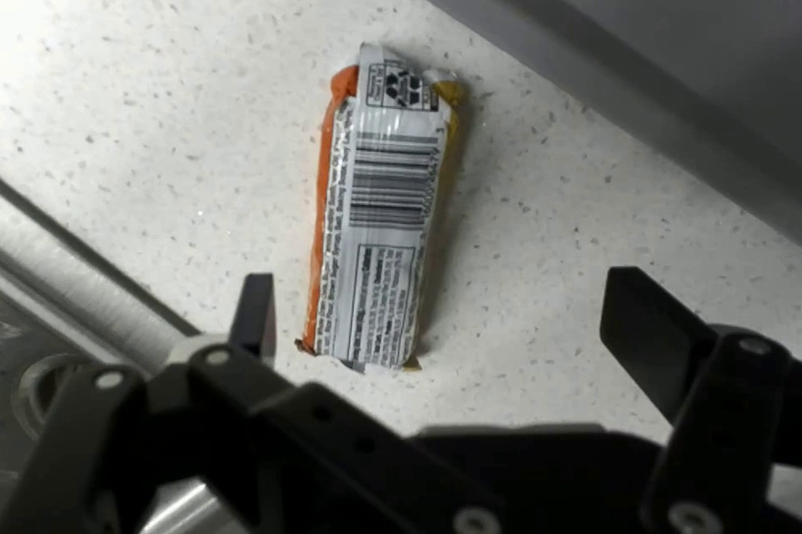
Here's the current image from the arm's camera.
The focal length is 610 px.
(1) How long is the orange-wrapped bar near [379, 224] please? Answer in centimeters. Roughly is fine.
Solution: close to 11 cm
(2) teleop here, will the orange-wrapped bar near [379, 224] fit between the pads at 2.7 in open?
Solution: yep
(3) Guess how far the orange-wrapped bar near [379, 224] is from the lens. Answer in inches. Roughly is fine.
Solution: Roughly 8 in from the viewpoint.
